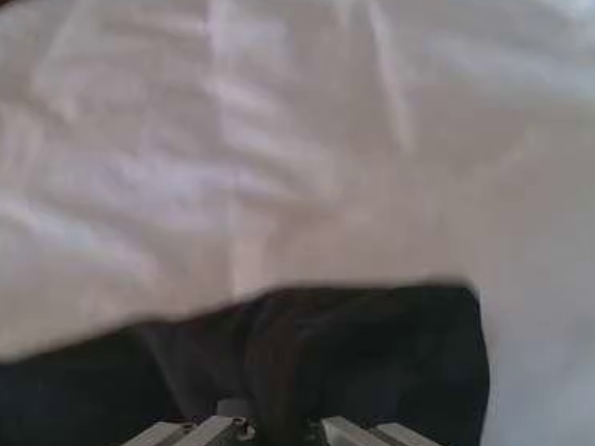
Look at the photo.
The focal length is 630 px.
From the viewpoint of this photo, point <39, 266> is 18.6 in away.
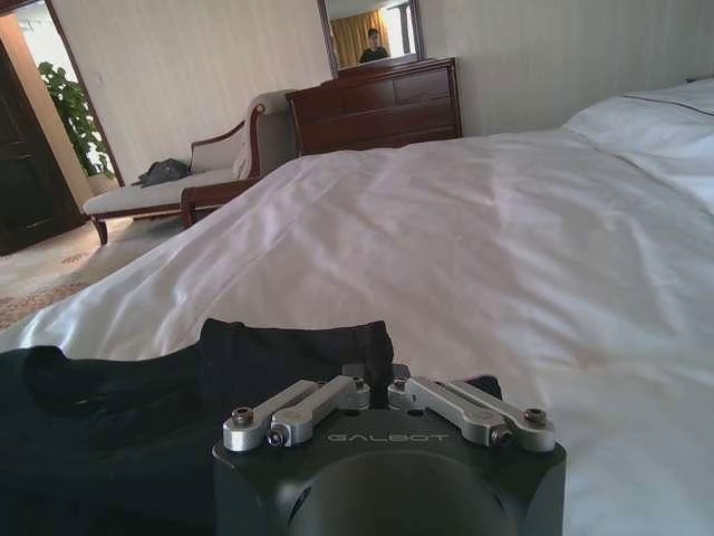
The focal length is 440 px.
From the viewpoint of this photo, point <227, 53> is 137.1 in away.
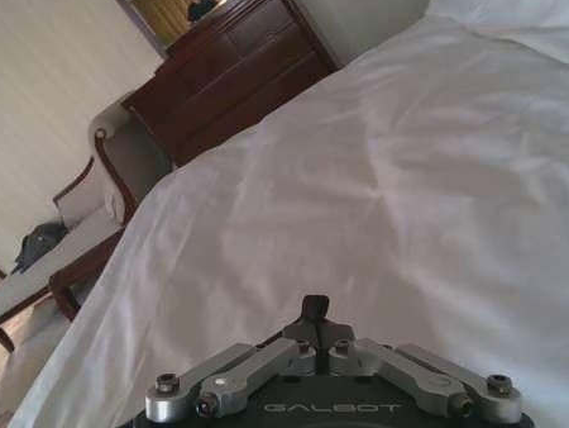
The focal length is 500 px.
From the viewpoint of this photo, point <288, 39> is 106.6 in away.
